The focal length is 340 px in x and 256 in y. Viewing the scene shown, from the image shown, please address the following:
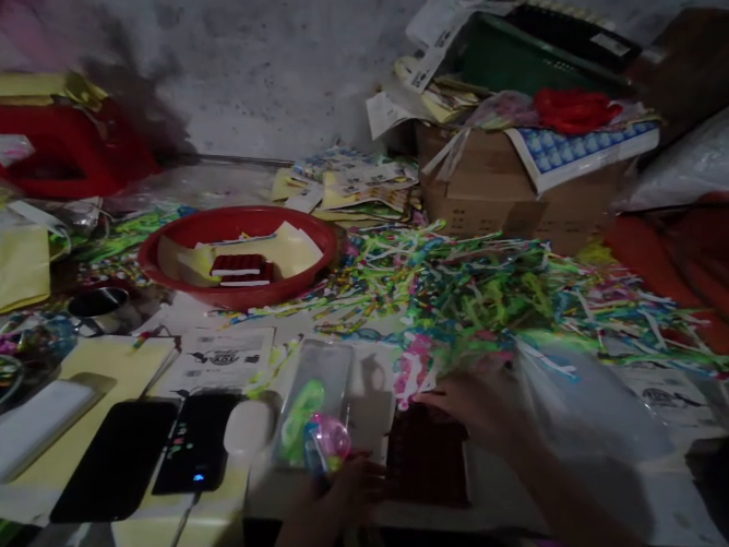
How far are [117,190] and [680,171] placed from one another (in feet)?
4.763

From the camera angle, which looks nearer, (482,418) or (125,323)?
(482,418)

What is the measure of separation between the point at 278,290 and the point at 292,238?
213 millimetres

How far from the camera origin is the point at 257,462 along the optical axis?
39.4 cm

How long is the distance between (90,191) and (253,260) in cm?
57.4

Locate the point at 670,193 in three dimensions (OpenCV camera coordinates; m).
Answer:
(0.841, -0.291, 0.971)

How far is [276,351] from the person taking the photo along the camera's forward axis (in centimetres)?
55.0

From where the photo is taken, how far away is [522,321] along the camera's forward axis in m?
0.627

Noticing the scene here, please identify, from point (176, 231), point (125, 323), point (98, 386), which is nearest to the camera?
point (98, 386)

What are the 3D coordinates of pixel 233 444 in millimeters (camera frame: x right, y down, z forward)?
(-164, 284, 403)

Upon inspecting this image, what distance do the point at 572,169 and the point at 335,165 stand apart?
53.6cm

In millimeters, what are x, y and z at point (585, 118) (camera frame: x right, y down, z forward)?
(349, -325, 567)

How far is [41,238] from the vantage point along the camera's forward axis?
27.78 inches

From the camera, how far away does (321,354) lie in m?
0.546

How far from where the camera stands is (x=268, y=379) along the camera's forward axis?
0.501 metres

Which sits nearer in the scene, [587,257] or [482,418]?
[482,418]

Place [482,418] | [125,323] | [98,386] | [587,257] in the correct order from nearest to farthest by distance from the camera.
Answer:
[482,418], [98,386], [125,323], [587,257]

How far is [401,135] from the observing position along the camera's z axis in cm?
95.0

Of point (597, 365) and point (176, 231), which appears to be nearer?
point (597, 365)

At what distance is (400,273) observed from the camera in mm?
678

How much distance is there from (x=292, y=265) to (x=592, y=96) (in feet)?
2.000

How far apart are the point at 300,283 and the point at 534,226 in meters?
0.517

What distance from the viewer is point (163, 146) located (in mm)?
1154
